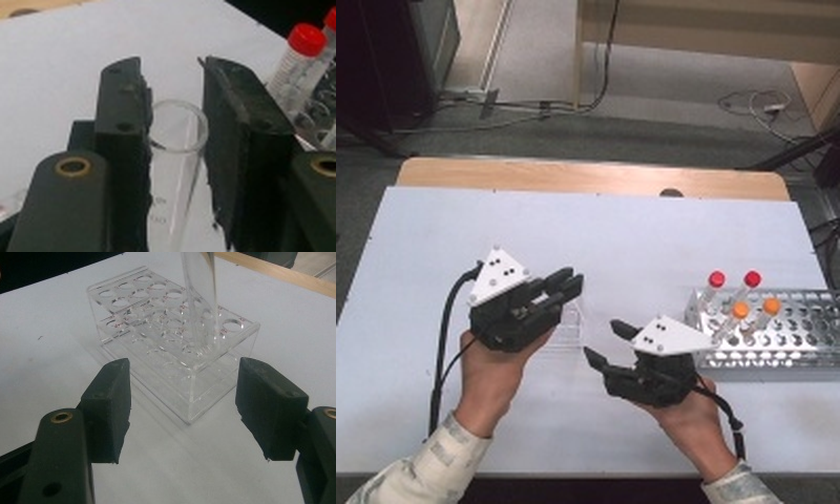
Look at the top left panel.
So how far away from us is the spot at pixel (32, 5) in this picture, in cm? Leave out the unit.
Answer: 52.1
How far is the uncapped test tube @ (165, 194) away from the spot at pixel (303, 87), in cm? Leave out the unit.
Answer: 26.4
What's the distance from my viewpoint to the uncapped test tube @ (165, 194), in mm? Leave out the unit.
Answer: 107
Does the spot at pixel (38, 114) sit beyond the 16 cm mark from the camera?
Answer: yes
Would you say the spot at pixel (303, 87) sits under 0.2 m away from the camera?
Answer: no
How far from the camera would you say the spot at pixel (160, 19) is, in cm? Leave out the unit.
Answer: 53.0
